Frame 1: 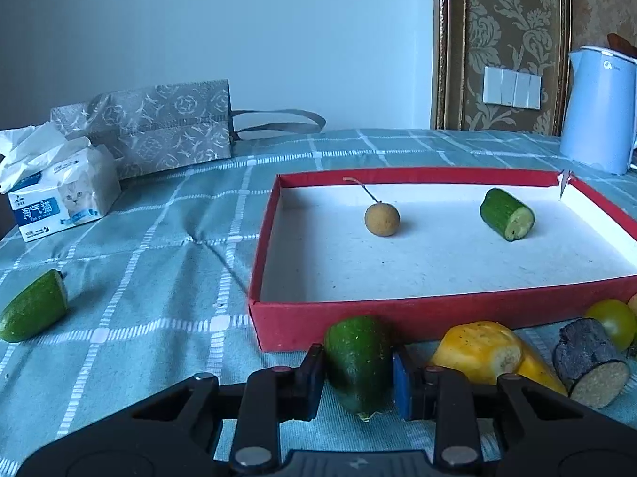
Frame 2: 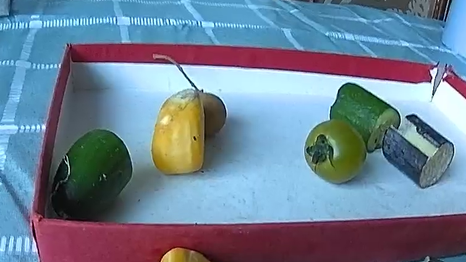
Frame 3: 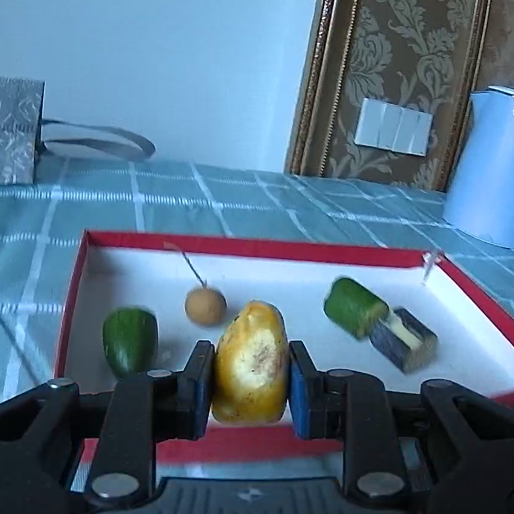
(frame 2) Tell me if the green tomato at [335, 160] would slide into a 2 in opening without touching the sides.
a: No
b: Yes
b
